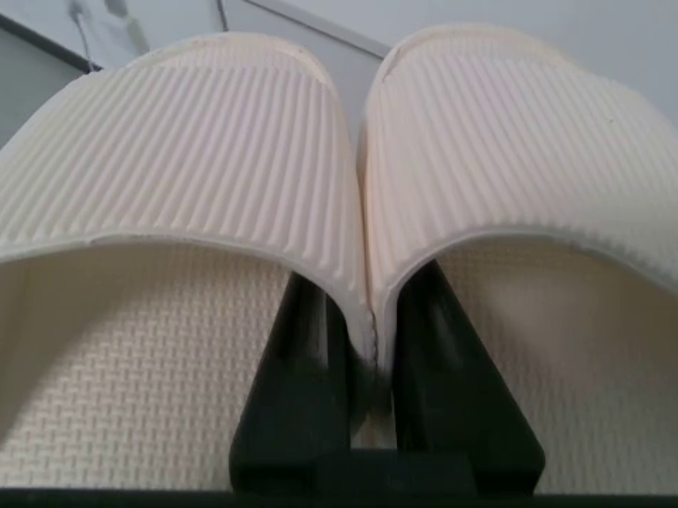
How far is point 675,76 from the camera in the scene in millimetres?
310

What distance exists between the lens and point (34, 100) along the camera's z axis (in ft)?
3.82

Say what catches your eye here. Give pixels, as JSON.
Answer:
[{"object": "slippers", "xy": [230, 184]}]

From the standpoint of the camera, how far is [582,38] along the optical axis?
1.084 ft

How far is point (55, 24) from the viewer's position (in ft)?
2.72
